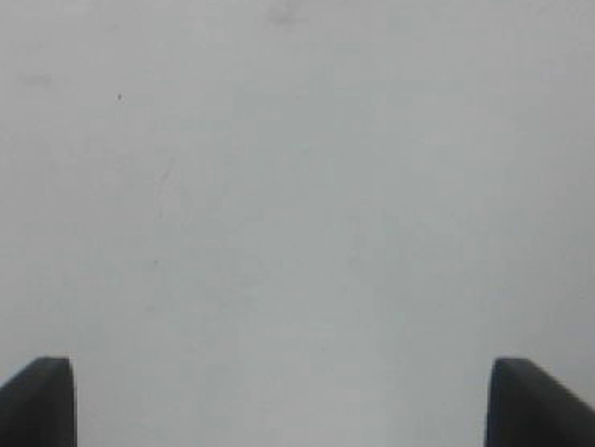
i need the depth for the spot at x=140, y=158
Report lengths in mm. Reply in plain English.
The distance from the camera to the spot at x=140, y=158 is 419 mm.
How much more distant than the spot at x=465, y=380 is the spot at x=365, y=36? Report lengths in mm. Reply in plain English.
The distance from the camera to the spot at x=365, y=36 minus the distance to the spot at x=465, y=380 comes out to 99 mm.
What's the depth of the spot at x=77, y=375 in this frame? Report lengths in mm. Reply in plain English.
The camera sees the spot at x=77, y=375 at a depth of 364 mm.
